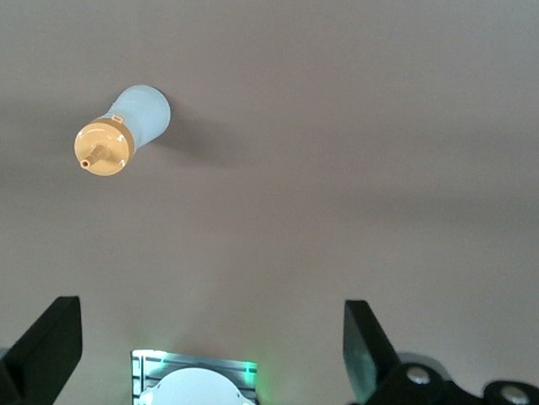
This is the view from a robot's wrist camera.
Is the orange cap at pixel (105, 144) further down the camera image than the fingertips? No.
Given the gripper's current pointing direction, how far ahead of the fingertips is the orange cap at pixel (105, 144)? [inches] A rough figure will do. Looks like 10 in.
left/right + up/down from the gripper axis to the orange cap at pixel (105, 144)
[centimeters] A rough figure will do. It's 12 cm to the left and 3 cm up in the gripper's frame.
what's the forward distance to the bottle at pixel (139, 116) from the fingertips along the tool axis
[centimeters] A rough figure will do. Approx. 33 cm.
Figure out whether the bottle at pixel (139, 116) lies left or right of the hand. For the bottle at pixel (139, 116), it's left.
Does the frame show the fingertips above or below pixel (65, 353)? The fingertips appear above pixel (65, 353) in the frame.
